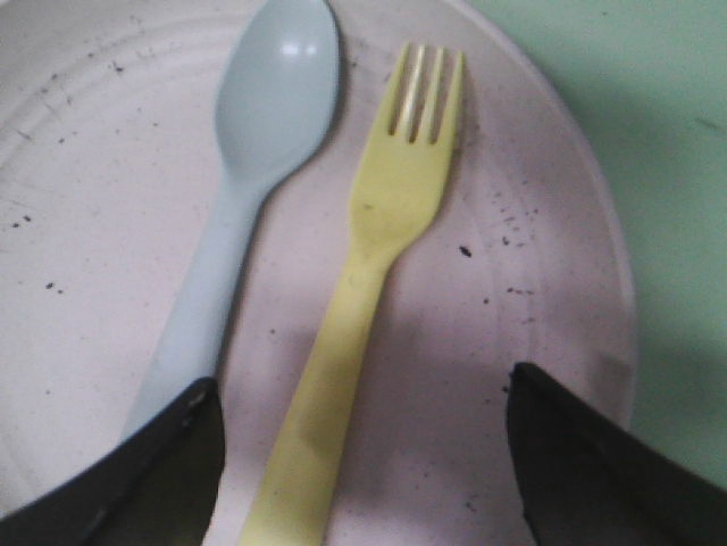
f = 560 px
What's the camera's distance to the point at (348, 388)? -> about 14.4 centimeters
What's the camera's distance to the point at (532, 145)? -> about 14.2 centimeters
What's the camera's distance to the point at (52, 150)? -> about 16.3 centimeters
What's the camera's distance to the point at (692, 218)? -> about 15.5 centimeters
What's the camera's distance to the point at (341, 159)? -> about 15.9 centimeters
What's the camera's distance to the point at (134, 165)? -> about 16.6 centimeters
